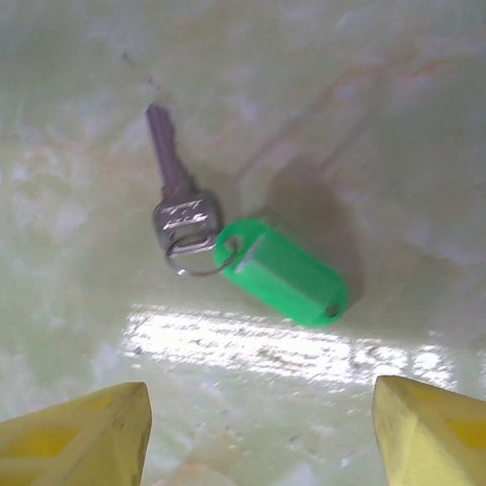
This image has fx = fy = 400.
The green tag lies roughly 4.6 centimetres from the fingertips.
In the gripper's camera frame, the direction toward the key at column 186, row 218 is up.
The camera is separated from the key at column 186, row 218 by 13.9 centimetres.
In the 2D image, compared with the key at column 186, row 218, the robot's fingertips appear lower.
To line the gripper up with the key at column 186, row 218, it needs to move 2.5 centimetres to the left.
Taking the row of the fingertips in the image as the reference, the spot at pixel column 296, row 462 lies below it.
